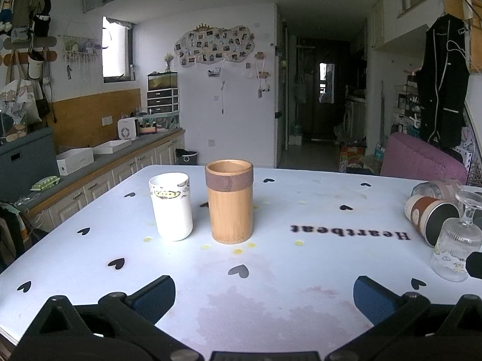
> If you tore the picture into two strips with a vertical tear separating the brown paper cup near (x=430, y=215) from the white mug, which strip would the brown paper cup near (x=430, y=215) be on, the right or left strip?
right
> Splitting the picture with one vertical line so the brown paper cup near (x=430, y=215) and the white mug land on different sides, which side gets the brown paper cup near (x=430, y=215): right or left?
right
